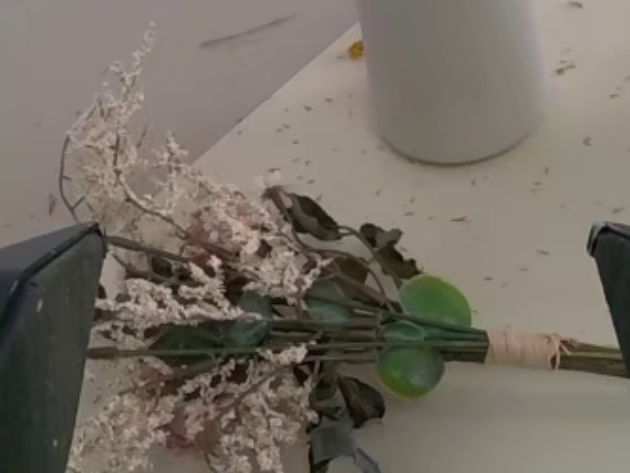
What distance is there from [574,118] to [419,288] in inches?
5.14

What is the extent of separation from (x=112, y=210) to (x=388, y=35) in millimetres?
128

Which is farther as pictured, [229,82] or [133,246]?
[229,82]

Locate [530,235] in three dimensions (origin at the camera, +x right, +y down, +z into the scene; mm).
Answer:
(88, -1, 311)

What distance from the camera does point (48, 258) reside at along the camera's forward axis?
86mm

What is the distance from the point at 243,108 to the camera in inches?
16.09

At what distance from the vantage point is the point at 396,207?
13.30 inches

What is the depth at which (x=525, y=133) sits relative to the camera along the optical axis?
1.099 ft

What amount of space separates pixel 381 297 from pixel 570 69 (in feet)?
0.56

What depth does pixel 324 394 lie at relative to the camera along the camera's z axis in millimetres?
255

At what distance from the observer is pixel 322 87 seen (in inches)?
15.70

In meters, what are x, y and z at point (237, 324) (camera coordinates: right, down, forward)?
(-0.026, 0.029, 0.250)

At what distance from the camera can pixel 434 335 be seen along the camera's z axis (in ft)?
0.85

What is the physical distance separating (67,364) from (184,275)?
164 mm

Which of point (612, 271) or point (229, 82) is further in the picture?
point (229, 82)

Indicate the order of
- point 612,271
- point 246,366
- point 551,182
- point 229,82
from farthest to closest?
point 229,82, point 551,182, point 246,366, point 612,271

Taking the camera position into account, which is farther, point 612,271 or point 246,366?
point 246,366

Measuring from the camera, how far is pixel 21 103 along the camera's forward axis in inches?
18.28

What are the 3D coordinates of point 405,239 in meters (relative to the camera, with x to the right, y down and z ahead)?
(0.039, 0.001, 0.326)

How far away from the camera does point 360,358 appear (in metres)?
0.26

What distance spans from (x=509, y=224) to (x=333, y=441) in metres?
0.12

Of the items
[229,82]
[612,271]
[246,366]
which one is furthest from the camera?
[229,82]

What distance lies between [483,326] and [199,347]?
111 mm
